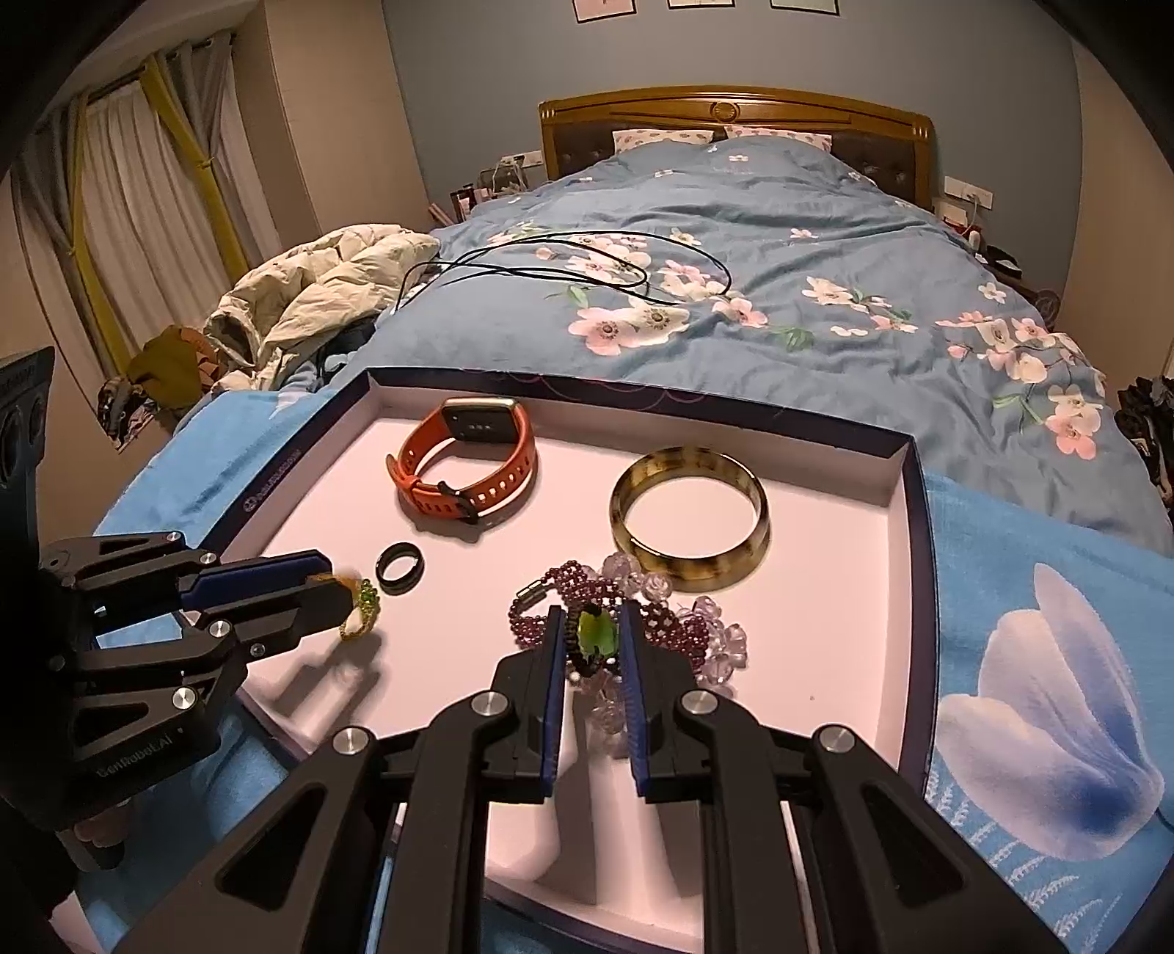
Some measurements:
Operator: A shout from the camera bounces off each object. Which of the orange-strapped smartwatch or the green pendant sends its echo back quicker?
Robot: the green pendant
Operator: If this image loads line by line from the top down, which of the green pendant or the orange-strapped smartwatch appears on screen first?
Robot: the orange-strapped smartwatch
